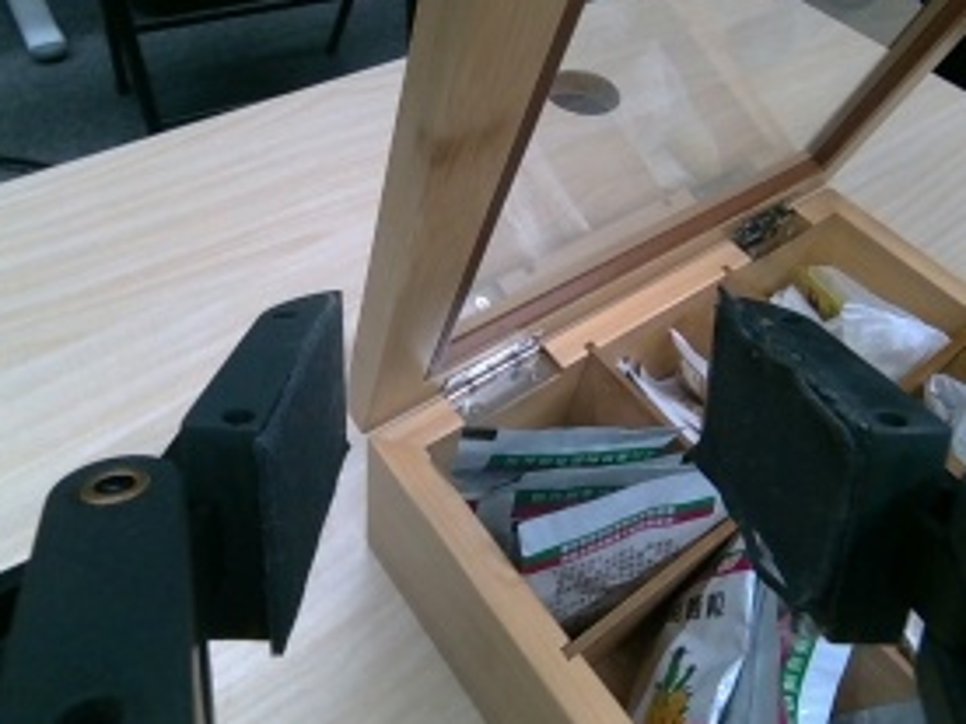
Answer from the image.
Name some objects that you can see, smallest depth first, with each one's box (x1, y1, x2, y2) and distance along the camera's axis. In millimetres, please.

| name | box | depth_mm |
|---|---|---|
| snack packet | [518, 469, 728, 633] | 204 |
| snack packet | [452, 427, 679, 504] | 215 |
| snack packet | [476, 455, 696, 556] | 217 |
| snack packet | [668, 329, 710, 406] | 273 |

